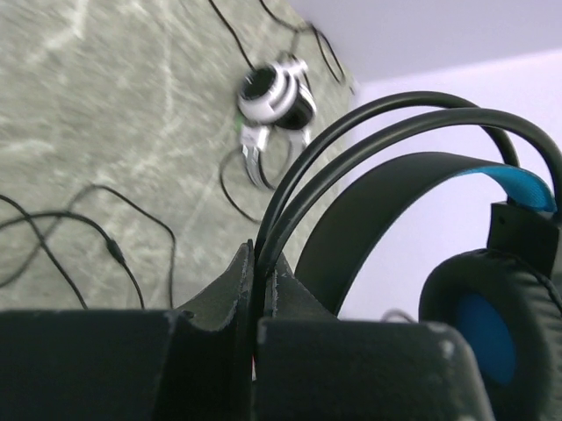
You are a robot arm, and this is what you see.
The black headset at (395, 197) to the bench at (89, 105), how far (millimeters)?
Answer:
383 millimeters
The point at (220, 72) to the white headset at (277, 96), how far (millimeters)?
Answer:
102 millimeters
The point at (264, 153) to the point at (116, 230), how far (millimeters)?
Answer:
306 millimeters
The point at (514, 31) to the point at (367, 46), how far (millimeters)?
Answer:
281 millimeters
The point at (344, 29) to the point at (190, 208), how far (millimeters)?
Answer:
520 millimeters
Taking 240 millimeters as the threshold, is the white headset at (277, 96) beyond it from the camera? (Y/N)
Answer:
Y
